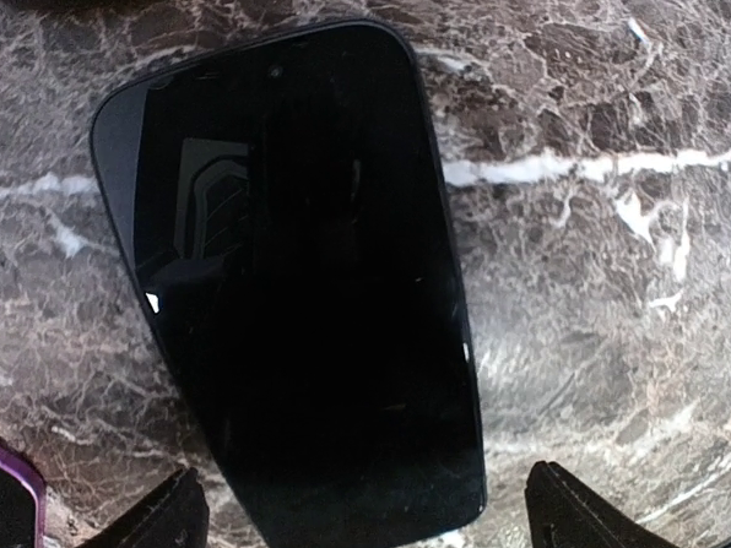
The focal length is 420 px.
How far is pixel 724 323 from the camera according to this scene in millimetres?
125

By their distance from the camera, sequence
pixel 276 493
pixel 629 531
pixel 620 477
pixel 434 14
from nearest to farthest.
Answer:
pixel 629 531 < pixel 434 14 < pixel 276 493 < pixel 620 477

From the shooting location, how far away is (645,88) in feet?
0.313

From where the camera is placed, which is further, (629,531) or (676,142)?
(676,142)

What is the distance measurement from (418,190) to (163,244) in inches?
2.13

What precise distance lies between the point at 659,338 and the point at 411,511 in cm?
10.0

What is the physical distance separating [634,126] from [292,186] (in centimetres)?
9.6

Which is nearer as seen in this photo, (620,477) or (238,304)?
(238,304)

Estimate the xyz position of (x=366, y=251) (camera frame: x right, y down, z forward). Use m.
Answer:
(0.000, -0.005, 0.088)

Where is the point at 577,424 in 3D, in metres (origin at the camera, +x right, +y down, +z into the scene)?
(0.071, 0.050, 0.123)

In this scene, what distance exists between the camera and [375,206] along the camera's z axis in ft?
0.280

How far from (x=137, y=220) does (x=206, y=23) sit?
0.046 metres

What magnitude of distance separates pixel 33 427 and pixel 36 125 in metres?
0.090

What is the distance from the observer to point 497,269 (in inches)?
4.05

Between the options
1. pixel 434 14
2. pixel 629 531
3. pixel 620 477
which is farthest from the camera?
pixel 620 477

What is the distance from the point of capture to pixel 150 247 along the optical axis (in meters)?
0.080

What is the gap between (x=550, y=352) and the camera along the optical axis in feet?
0.370

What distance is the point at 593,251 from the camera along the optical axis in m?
0.106

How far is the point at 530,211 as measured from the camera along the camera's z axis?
10.0 centimetres

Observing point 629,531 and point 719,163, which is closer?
point 629,531

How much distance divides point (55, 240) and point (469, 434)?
0.119m

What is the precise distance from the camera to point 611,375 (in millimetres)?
120

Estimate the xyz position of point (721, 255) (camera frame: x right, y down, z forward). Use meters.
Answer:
(0.130, -0.006, 0.116)
